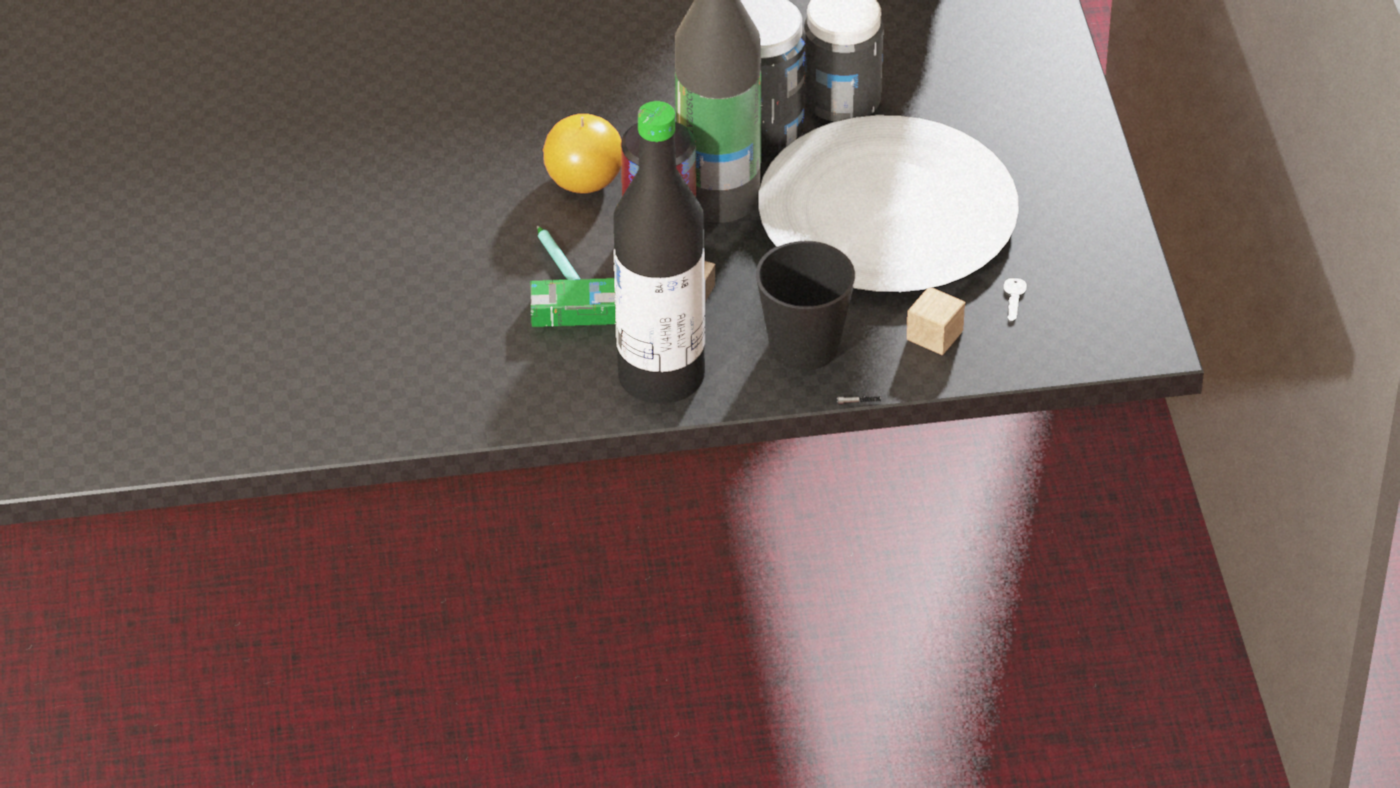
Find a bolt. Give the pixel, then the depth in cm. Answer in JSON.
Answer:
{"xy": [857, 399], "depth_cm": 340.7}

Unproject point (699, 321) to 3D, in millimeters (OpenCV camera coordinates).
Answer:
(0, -62, 3370)

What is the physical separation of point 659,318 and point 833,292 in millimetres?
186

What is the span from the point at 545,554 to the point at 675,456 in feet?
0.67

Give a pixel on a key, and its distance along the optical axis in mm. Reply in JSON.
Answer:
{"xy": [1015, 292], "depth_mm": 3502}

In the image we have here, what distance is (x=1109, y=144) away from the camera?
3.65m

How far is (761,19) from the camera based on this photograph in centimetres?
356.5

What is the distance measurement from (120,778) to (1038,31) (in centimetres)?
121.8

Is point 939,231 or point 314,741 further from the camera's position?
point 314,741

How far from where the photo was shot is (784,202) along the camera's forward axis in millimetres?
3575

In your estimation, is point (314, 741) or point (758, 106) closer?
point (758, 106)

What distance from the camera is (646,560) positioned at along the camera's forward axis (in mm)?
4260

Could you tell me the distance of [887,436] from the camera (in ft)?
14.40

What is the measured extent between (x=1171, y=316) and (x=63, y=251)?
99.6 centimetres

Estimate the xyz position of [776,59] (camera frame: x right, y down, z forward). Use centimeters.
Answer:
(6.9, -30.2, 355.2)

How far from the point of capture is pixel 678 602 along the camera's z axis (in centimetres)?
421.7

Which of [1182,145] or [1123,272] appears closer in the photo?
[1123,272]

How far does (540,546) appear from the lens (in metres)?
4.28

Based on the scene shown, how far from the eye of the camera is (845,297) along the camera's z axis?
3.38m
